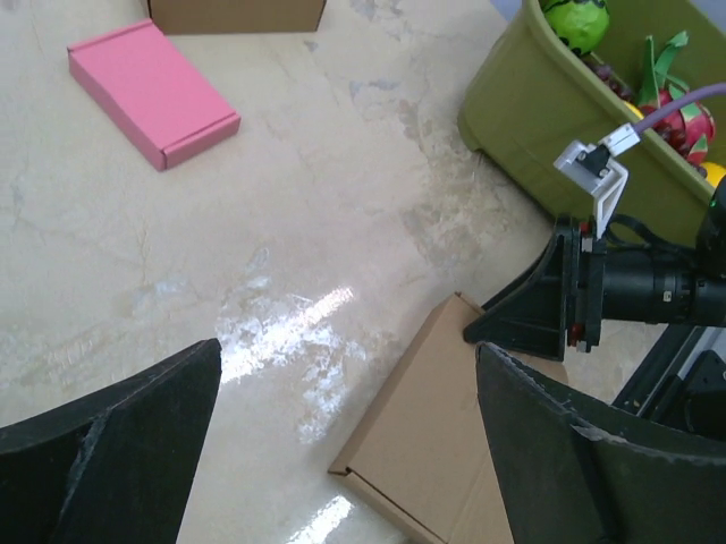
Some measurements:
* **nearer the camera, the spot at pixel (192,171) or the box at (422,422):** the box at (422,422)
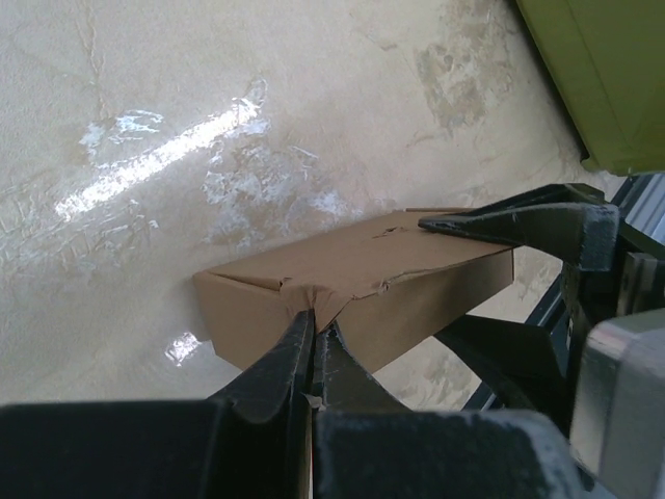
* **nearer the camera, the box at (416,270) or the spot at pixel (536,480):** the spot at pixel (536,480)
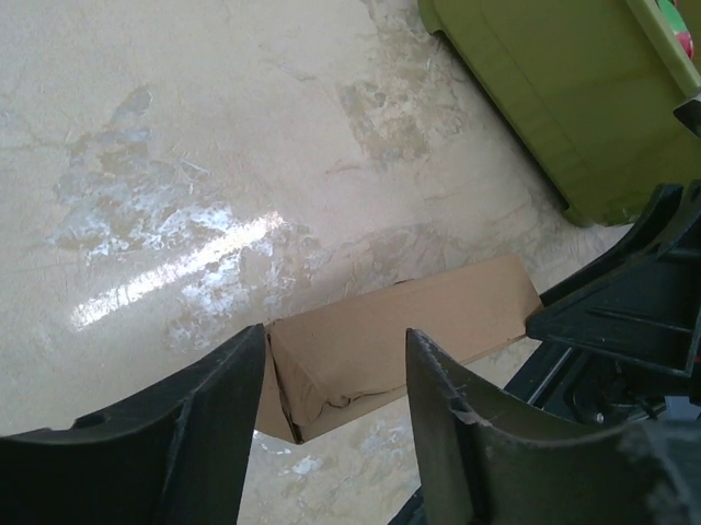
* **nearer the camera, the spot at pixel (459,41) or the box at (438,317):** the box at (438,317)
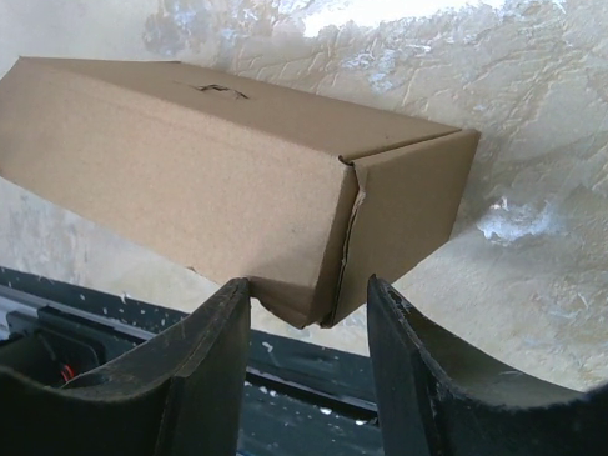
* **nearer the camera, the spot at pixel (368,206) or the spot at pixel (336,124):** the spot at pixel (368,206)
